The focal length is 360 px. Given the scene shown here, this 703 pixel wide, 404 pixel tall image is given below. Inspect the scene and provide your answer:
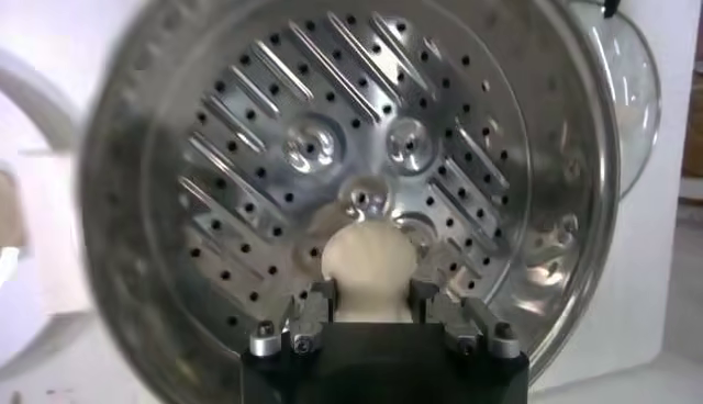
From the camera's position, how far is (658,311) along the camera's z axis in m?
0.559

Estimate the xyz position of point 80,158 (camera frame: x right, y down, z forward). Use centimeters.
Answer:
(-11.8, -1.9, 15.2)

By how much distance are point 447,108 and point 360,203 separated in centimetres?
9.5

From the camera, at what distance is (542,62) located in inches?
8.90

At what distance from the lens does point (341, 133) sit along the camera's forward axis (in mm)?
243

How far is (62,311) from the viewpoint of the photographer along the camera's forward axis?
17.4 cm

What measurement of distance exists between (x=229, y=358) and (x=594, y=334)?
542 millimetres

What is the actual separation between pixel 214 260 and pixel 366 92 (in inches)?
5.93

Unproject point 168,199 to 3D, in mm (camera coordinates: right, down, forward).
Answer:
(-111, -3, 213)

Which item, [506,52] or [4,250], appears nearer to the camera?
[506,52]

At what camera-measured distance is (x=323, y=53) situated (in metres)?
0.233

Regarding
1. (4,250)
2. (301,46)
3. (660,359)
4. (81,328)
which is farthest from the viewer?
(660,359)

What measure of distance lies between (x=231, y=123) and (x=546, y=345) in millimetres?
246

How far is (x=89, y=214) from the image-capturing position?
6.26 inches

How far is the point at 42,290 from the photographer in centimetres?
17.2

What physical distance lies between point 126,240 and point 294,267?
0.344ft

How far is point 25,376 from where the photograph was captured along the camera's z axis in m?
0.348

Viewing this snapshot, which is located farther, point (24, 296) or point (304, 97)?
point (24, 296)

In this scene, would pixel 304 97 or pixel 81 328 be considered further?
pixel 81 328

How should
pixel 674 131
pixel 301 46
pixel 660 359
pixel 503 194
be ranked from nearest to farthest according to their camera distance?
pixel 301 46
pixel 503 194
pixel 674 131
pixel 660 359

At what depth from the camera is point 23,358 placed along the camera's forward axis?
13.61 inches

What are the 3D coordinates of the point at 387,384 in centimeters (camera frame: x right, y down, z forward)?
(1.1, 6.3, 12.4)

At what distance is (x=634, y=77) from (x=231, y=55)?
20.15 inches
